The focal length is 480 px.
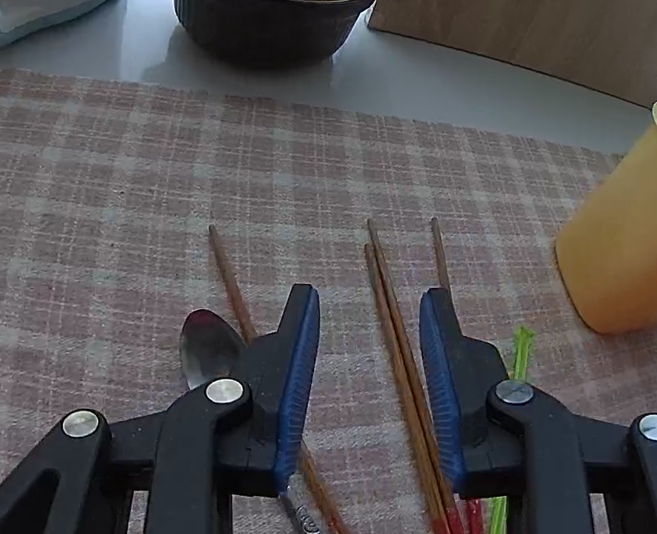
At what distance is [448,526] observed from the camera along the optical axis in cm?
21.1

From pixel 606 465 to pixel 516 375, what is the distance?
0.210 meters

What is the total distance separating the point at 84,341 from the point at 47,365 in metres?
0.023

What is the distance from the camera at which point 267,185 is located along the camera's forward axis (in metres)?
0.288

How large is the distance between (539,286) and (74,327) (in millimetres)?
288

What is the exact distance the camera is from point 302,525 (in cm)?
19.8

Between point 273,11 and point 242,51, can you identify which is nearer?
point 273,11

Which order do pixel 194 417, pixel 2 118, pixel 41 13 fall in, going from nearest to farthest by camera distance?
1. pixel 194 417
2. pixel 2 118
3. pixel 41 13

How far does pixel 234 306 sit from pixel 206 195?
72 mm

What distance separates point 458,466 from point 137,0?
418 mm

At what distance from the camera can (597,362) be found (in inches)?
11.43

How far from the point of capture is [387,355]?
0.255 m

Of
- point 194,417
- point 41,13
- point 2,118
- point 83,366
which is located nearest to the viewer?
point 194,417

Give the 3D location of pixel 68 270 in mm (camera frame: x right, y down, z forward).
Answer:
(-135, 7, 223)

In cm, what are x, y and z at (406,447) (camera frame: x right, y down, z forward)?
(3.7, 9.3, 23.0)

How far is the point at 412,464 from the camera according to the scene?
0.743 feet

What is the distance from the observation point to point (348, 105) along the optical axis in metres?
0.349

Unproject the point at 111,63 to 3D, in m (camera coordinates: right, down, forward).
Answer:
(-0.161, -0.140, 0.298)

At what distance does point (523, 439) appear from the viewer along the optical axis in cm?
7.1

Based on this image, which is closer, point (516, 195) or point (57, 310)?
point (57, 310)

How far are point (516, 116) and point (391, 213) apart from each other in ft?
0.672

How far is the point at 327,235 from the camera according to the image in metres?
0.282

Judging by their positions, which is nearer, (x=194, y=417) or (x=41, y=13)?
(x=194, y=417)
